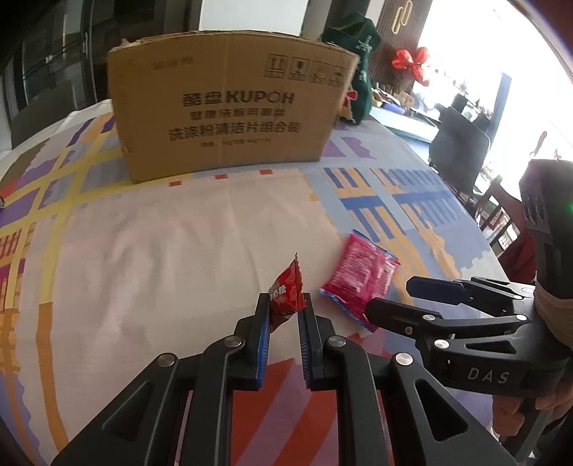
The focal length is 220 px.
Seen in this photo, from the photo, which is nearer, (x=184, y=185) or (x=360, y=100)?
(x=184, y=185)

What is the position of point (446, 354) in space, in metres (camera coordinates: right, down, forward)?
(0.069, 0.047, 0.066)

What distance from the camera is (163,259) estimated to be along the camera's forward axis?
0.157 meters

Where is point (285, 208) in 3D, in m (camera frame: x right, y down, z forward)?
(0.001, -0.034, 0.211)

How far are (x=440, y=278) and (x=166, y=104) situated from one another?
322 mm

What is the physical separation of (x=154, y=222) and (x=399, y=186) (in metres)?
0.313

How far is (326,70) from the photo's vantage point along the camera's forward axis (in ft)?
0.523

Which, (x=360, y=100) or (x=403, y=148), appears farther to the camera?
(x=403, y=148)

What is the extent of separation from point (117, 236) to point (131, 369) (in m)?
0.117

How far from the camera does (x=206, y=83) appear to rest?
5.52 inches

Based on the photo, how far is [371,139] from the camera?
35.9cm

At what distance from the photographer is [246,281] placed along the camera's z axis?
6.33 inches

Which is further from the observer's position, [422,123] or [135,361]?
[422,123]

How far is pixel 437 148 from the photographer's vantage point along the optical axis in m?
1.068

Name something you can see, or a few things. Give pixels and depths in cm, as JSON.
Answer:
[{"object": "cardboard box", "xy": [229, 103], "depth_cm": 16.5}, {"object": "red candy", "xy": [287, 294], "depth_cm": 10.0}, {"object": "desk", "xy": [178, 232], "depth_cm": 17.4}]

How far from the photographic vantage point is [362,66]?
11.30 inches

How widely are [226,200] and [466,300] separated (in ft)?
0.767

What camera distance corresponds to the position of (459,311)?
0.580ft
